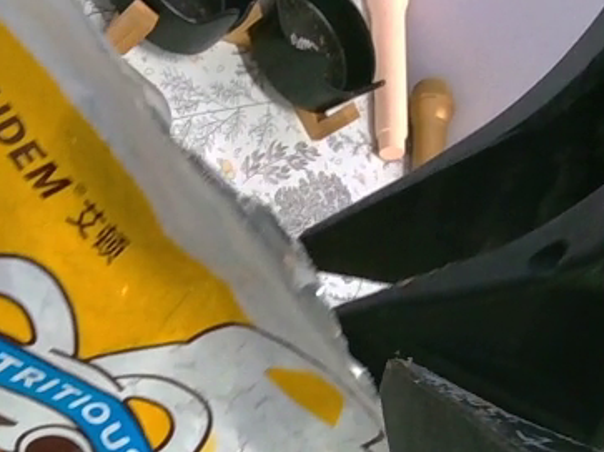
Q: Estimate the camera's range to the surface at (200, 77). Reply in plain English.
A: Along the camera's viewing axis, the surface at (200, 77) is 608 millimetres out.
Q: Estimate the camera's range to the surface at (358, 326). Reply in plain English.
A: Along the camera's viewing axis, the surface at (358, 326) is 178 millimetres out.
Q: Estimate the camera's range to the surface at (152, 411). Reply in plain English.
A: Along the camera's viewing axis, the surface at (152, 411) is 191 millimetres out.
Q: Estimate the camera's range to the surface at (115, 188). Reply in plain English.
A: Along the camera's viewing axis, the surface at (115, 188) is 168 millimetres out.
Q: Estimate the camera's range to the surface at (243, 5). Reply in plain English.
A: Along the camera's viewing axis, the surface at (243, 5) is 592 millimetres out.
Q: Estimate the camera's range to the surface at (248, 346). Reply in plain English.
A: Along the camera's viewing axis, the surface at (248, 346) is 184 millimetres out.
